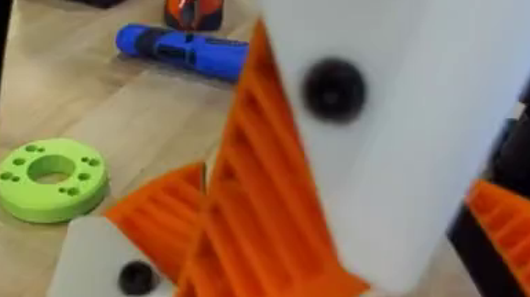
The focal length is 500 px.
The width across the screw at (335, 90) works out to 11 millimeters.
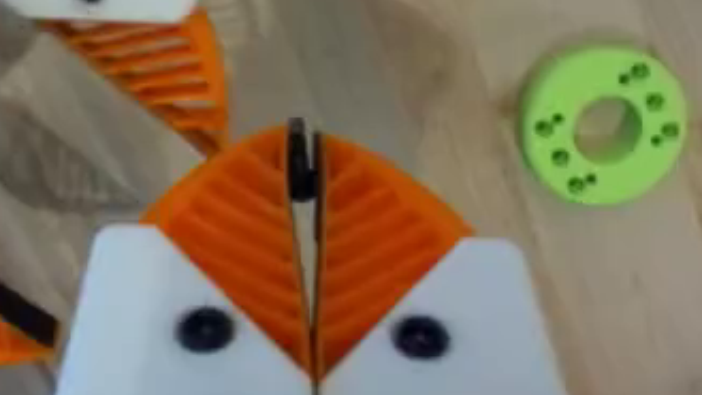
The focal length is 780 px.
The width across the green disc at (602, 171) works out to 91 millimeters.
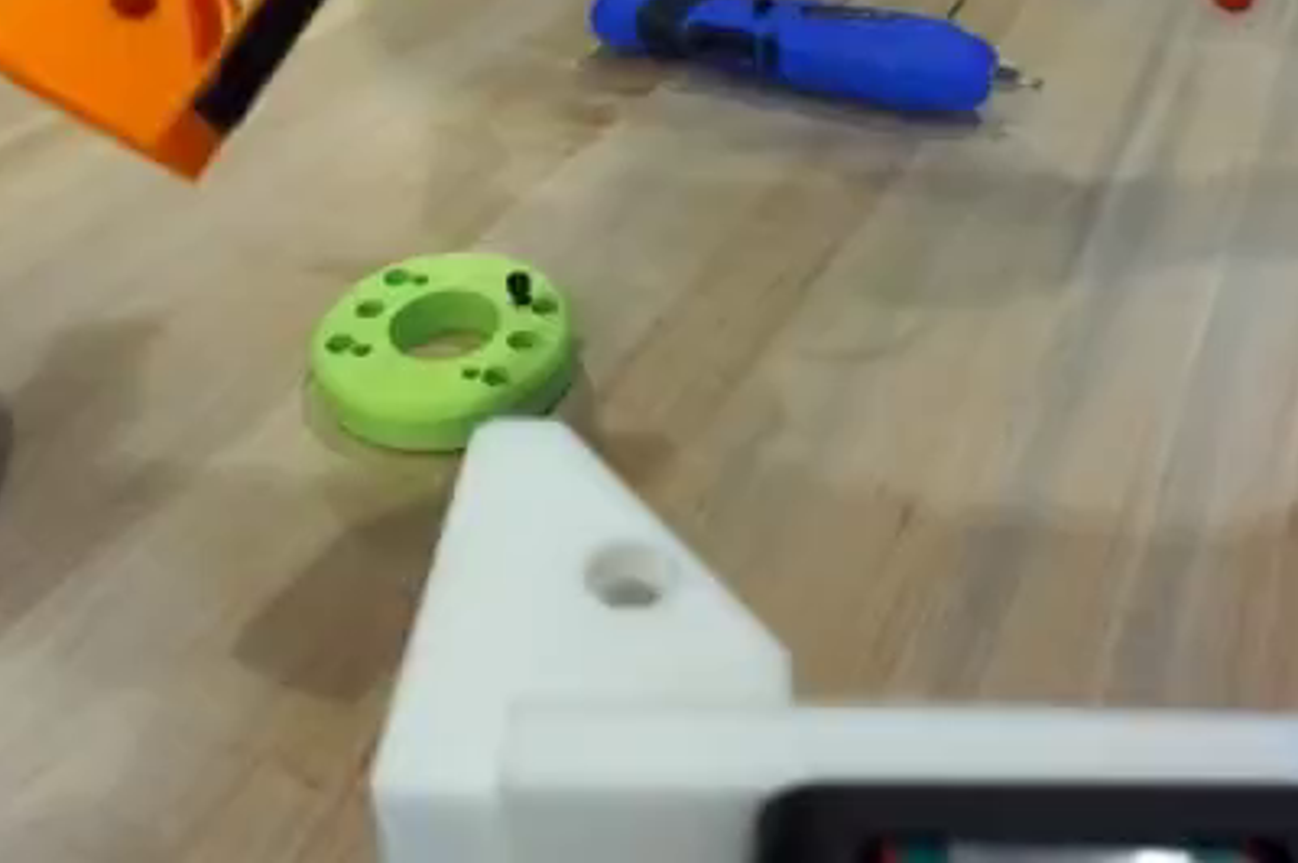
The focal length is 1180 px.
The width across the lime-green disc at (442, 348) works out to 86 millimeters.
